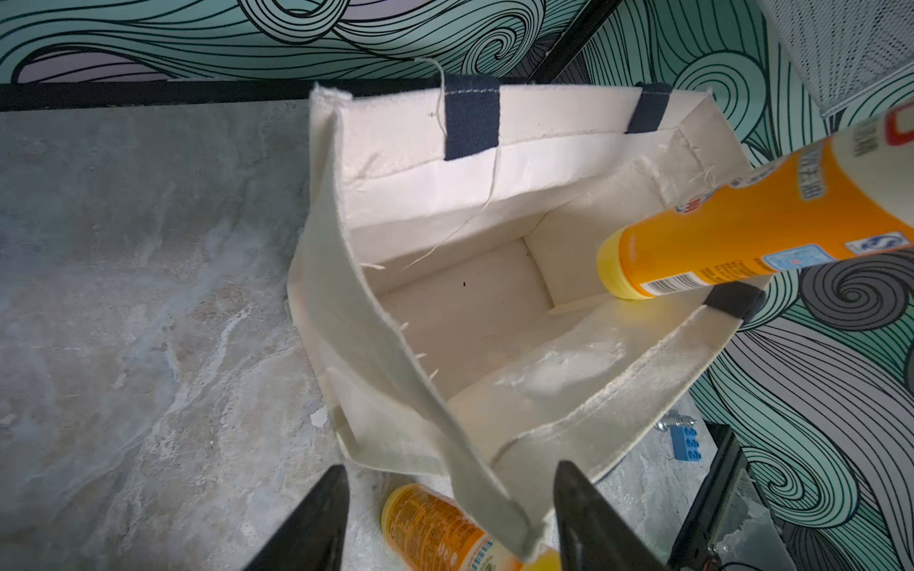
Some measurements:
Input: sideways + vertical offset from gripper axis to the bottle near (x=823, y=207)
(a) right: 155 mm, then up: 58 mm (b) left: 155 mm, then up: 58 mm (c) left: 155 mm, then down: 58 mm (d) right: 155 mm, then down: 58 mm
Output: a
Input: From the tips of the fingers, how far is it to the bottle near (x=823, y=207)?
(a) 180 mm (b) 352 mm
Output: a
